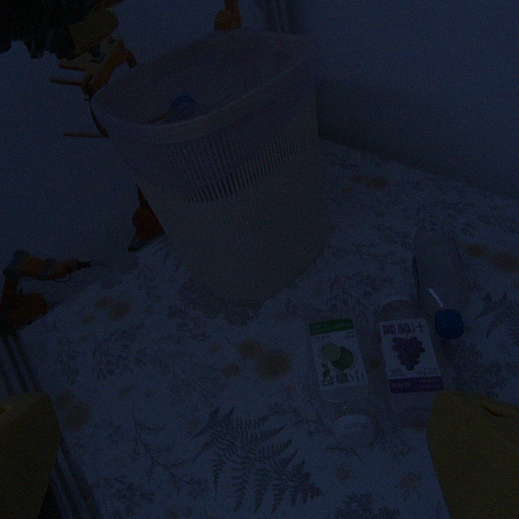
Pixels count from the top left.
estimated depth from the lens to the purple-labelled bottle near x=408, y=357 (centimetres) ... 45.9
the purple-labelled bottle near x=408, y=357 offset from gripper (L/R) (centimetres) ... 18.1 to the right
